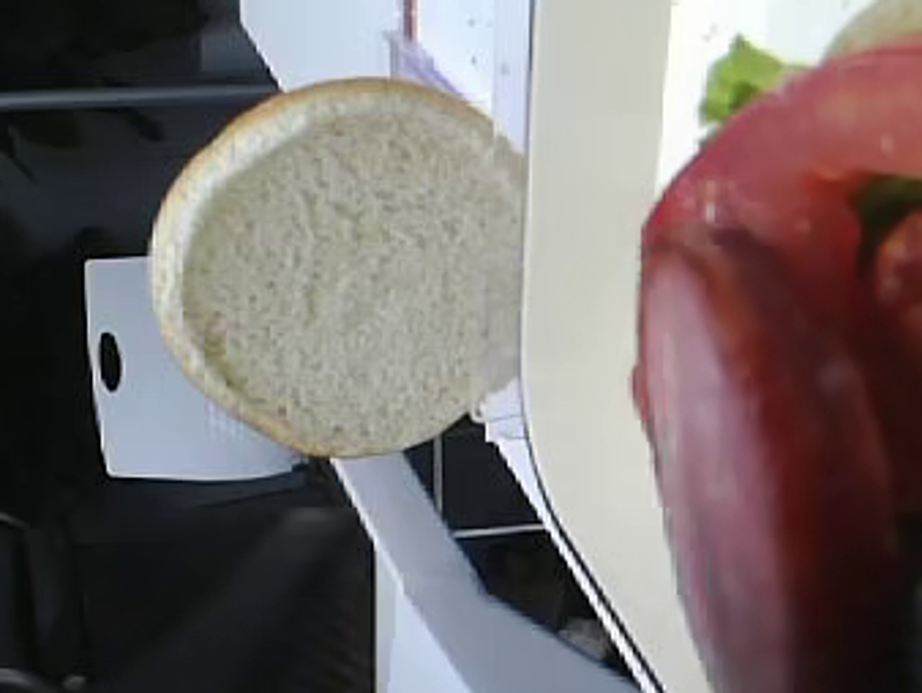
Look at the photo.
How far apart sideways are the gripper tips and the patty seen at <762, 508>, and in what direction? Answer in millimeters. -> 11 mm to the right, approximately.
